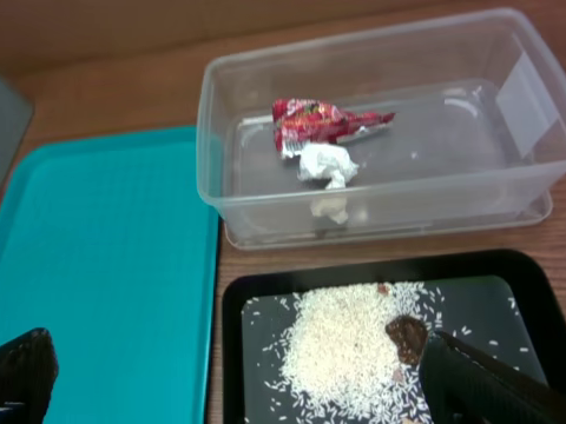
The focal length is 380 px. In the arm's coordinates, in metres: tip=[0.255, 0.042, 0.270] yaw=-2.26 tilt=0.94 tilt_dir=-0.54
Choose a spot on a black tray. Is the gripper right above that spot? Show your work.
Black tray: at (492, 276)
Spot straight below the gripper: (301, 396)
Error right in the picture: about 0.180 m
Error up in the picture: about 0.098 m
Picture right, in the arm's axes = (cos(yaw), sin(yaw)) = (cos(-2.26), sin(-2.26)) = (-0.636, -0.772)
Picture up, in the arm's axes = (-sin(yaw), cos(yaw)) = (0.772, -0.636)
Move = error right * picture right + error up * picture up = 0.180 * (-0.636, -0.772) + 0.098 * (0.772, -0.636) = (-0.039, -0.201) m
Goal = tip + move = (0.255, 0.042) + (-0.039, -0.201) = (0.216, -0.159) m
Length of the move = sqrt((-0.039)^2 + (-0.201)^2) = 0.205 m
Lined up (within 0.02 m)? 0.205 >= 0.02, so no
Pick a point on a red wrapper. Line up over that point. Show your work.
Red wrapper: at (311, 121)
Spot straight below the gripper: (301, 396)
Error right in the picture: about 0.034 m
Error up in the picture: about 0.279 m
Picture right, in the arm's axes = (cos(yaw), sin(yaw)) = (cos(-2.26), sin(-2.26)) = (-0.636, -0.772)
Picture up, in the arm's axes = (-sin(yaw), cos(yaw)) = (0.772, -0.636)
Move = error right * picture right + error up * picture up = 0.034 * (-0.636, -0.772) + 0.279 * (0.772, -0.636) = (0.194, -0.204) m
Goal = tip + move = (0.255, 0.042) + (0.194, -0.204) = (0.449, -0.162) m
Length of the move = sqrt(0.194^2 + (-0.204)^2) = 0.282 m
Lined up already (within 0.02 m)? 0.282 >= 0.02, so no
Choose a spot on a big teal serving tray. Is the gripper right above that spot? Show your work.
Big teal serving tray: at (96, 271)
Spot straight below the gripper: (301, 396)
Error right in the picture: about -0.227 m
Error up in the picture: about 0.132 m
Picture right, in the arm's axes = (cos(yaw), sin(yaw)) = (cos(-2.26), sin(-2.26)) = (-0.636, -0.772)
Picture up, in the arm's axes = (-sin(yaw), cos(yaw)) = (0.772, -0.636)
Move = error right * picture right + error up * picture up = -0.227 * (-0.636, -0.772) + 0.132 * (0.772, -0.636) = (0.246, 0.091) m
Goal = tip + move = (0.255, 0.042) + (0.246, 0.091) = (0.501, 0.133) m
Length of the move = sqrt(0.246^2 + 0.091^2) = 0.262 m
Lined up (within 0.02 m)? 0.262 >= 0.02, so no
